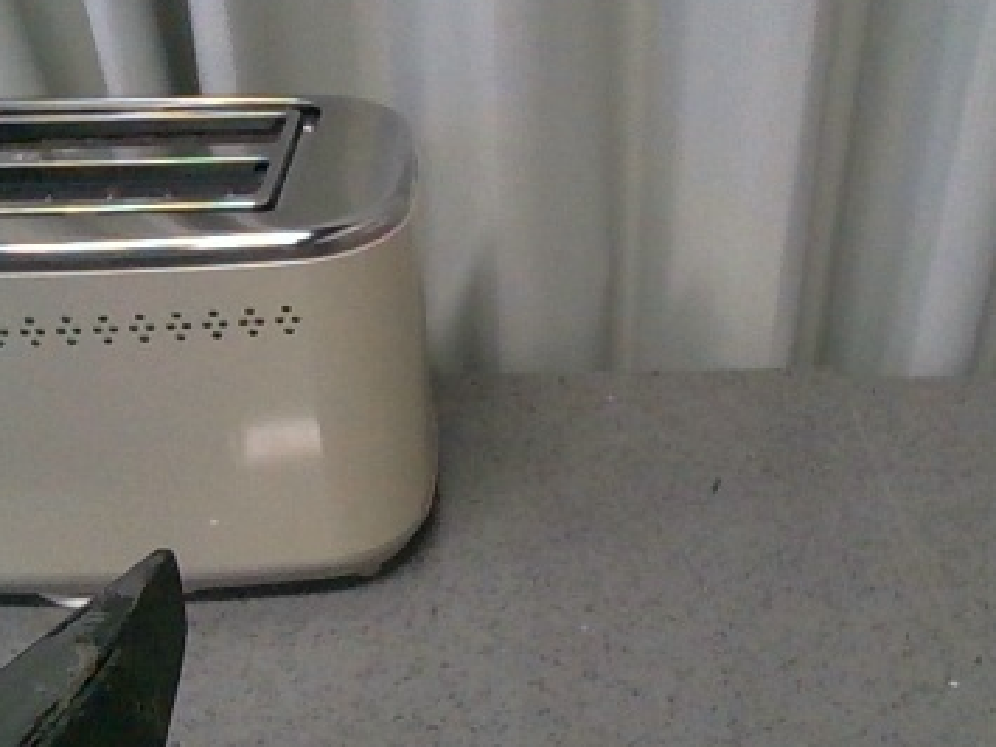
- gap between jaw tips and the toaster? In centimeters, please. Digits only.
= 35.3
